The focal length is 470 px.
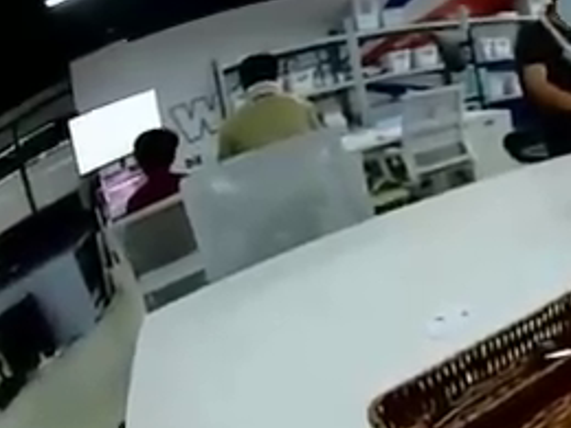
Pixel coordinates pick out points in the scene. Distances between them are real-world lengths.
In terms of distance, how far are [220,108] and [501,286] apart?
182.26 inches

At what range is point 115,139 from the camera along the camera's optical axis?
291.5 centimetres

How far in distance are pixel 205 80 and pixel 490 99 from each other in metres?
3.063

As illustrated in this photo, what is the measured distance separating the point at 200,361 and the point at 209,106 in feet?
14.725

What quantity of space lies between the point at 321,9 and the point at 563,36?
3872 millimetres

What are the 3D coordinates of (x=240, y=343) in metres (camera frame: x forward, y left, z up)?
(0.724, 0.079, -0.197)

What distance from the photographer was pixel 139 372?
2.470ft

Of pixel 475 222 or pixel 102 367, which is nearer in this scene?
pixel 475 222

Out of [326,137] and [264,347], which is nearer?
[264,347]

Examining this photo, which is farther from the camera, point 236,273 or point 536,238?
point 236,273

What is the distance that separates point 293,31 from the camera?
490.7 cm

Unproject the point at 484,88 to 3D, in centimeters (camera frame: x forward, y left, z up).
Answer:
(448.6, -198.1, 138.6)

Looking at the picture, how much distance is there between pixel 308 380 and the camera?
0.552 meters

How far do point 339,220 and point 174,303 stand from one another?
0.499m

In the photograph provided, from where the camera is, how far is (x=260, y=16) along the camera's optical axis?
483.7cm

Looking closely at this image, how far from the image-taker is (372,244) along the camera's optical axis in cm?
96.8

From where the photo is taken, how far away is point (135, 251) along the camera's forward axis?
1995mm

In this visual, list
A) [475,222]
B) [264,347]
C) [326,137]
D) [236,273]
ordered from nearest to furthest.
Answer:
[264,347] < [475,222] < [236,273] < [326,137]

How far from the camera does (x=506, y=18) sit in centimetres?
473.0

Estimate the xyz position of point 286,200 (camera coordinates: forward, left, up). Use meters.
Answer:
(1.238, -0.002, 0.034)

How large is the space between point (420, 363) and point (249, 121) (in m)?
1.978

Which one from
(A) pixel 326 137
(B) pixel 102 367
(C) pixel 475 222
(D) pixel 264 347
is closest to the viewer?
(D) pixel 264 347

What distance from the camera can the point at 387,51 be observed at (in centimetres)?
485.3
